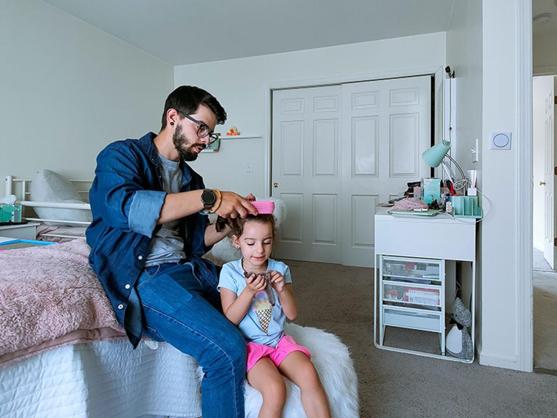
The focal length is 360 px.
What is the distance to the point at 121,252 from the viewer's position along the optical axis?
3.37ft

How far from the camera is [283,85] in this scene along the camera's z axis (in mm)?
4176

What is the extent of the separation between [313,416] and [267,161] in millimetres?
3574

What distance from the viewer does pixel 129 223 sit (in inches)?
38.7

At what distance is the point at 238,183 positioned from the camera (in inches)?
176

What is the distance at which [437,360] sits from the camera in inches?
73.1

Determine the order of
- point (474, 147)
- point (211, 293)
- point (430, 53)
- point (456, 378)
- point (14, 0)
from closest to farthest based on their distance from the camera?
point (211, 293) → point (456, 378) → point (474, 147) → point (14, 0) → point (430, 53)

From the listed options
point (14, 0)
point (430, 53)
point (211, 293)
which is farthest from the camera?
point (430, 53)

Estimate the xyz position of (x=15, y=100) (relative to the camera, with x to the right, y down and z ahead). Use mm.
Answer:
(-2062, -850, 2789)

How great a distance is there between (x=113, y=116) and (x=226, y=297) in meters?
3.33

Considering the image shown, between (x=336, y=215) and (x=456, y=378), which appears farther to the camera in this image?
(x=336, y=215)

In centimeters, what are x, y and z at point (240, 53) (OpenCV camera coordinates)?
(-45, -184, 421)

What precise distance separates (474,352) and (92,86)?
379 cm

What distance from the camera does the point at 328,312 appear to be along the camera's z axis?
251 cm

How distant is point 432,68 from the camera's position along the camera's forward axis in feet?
11.8

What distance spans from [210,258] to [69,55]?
8.90ft

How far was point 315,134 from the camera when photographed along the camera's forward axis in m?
4.14

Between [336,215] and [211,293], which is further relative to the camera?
[336,215]

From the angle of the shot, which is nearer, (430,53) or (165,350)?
(165,350)

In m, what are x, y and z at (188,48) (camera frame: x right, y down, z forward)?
(-1.02, -1.84, 4.06)

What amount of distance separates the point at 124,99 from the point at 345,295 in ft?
10.0

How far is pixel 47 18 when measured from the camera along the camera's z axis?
3021 mm

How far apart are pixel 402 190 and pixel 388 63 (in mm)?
1351
